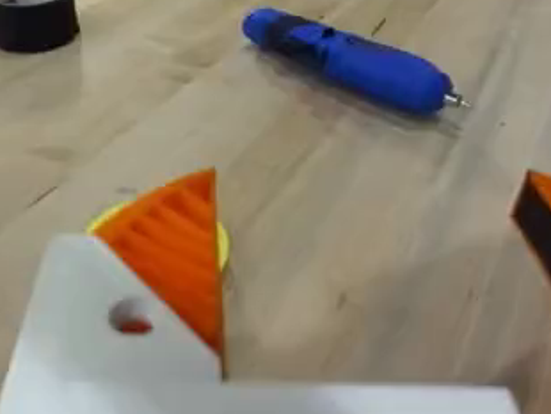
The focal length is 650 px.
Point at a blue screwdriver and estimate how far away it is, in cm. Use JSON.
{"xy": [370, 68], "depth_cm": 53.7}
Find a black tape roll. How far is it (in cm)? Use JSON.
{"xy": [31, 0], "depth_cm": 60.8}
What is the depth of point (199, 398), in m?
0.104
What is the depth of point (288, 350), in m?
0.346
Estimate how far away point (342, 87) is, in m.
0.578
